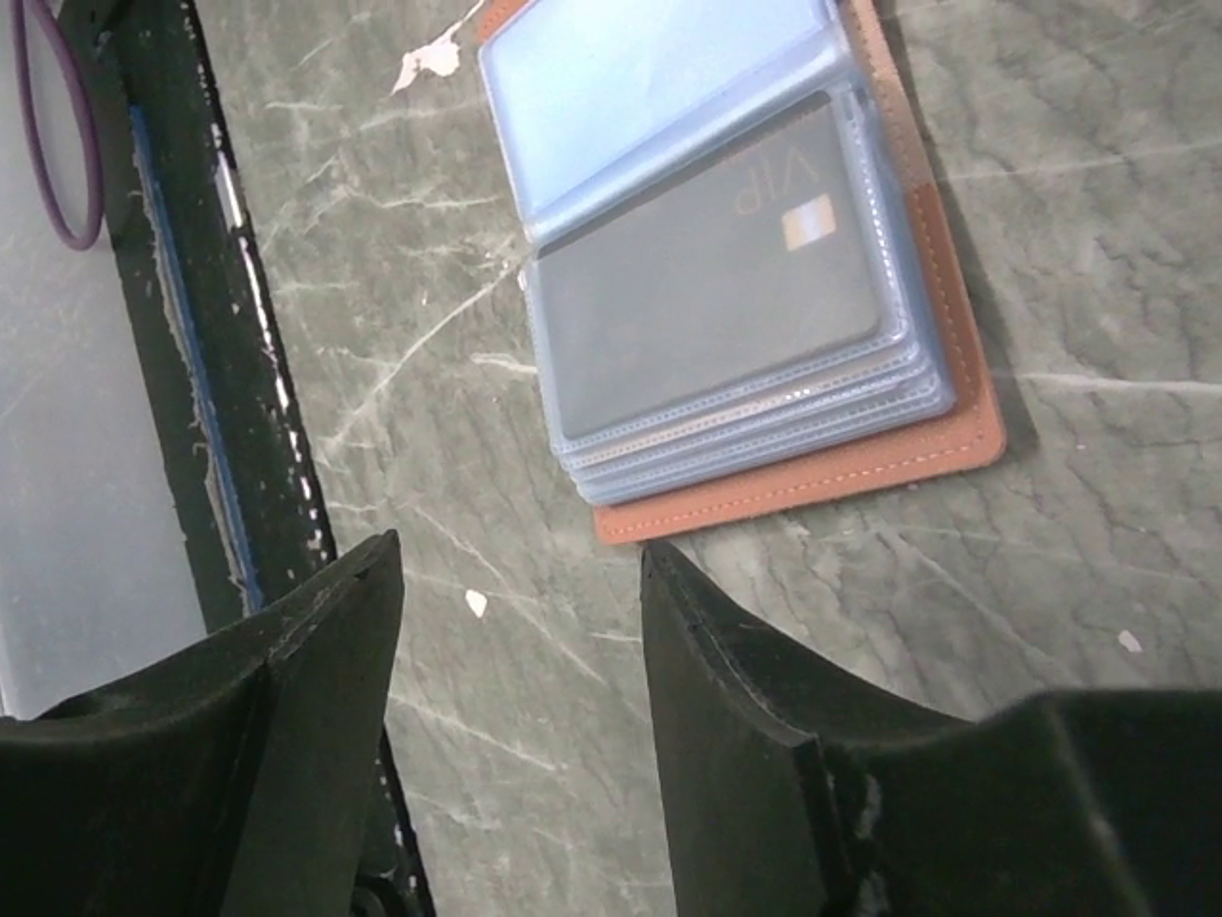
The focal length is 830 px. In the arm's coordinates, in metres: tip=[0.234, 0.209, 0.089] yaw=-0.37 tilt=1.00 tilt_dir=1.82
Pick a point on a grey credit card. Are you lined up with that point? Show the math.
Grey credit card: pixel (709, 287)
Going straight down, the gripper lands at: (721, 506)
Gap right in the picture ≈ 0.003 m
Gap up in the picture ≈ 0.051 m
Picture right, in the arm's axes = (cos(yaw), sin(yaw)) = (cos(-0.37), sin(-0.37)) = (0.932, -0.362)
Picture up, in the arm's axes = (-sin(yaw), cos(yaw)) = (0.362, 0.932)
Move = gap right · picture right + gap up · picture up = 0.003 · (0.932, -0.362) + 0.051 · (0.362, 0.932) = (0.021, 0.046) m
New position = tip + move = (0.234, 0.209) + (0.021, 0.046) = (0.255, 0.255) m
Distance to move = √(0.021² + 0.046²) = 0.051 m
Lined up (within 0.02 m)? 0.051 ≥ 0.02, so no
